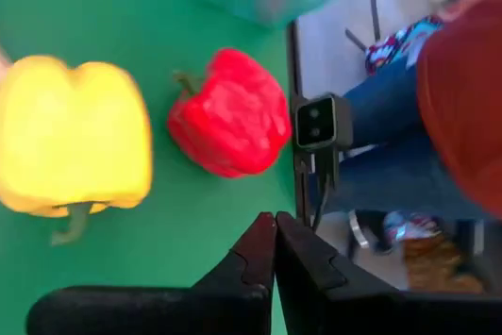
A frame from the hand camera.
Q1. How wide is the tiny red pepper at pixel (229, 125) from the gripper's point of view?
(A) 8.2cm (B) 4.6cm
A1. (A)

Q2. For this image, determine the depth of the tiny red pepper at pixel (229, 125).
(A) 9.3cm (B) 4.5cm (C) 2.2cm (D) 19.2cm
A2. (D)

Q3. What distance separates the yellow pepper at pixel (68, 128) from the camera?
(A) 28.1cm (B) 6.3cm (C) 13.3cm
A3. (C)

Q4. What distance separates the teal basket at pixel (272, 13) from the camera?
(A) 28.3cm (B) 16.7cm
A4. (A)

